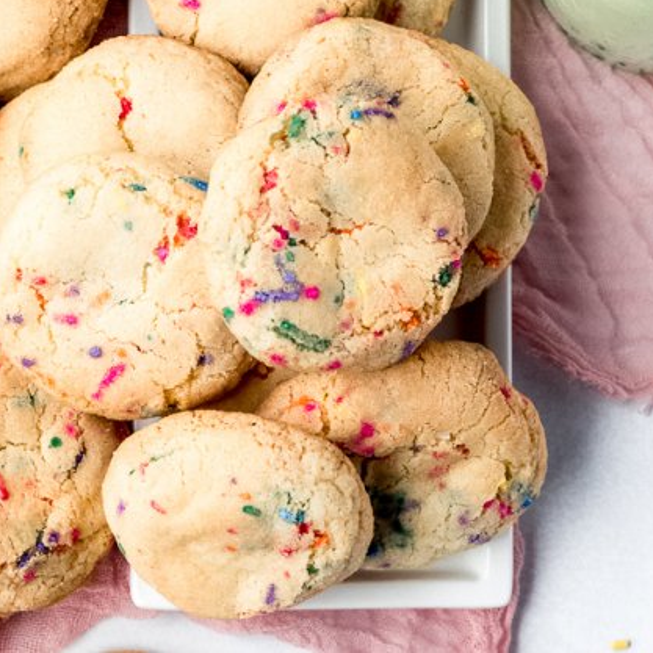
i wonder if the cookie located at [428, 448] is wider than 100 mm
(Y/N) N.
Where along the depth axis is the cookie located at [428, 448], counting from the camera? About 45.5 cm.
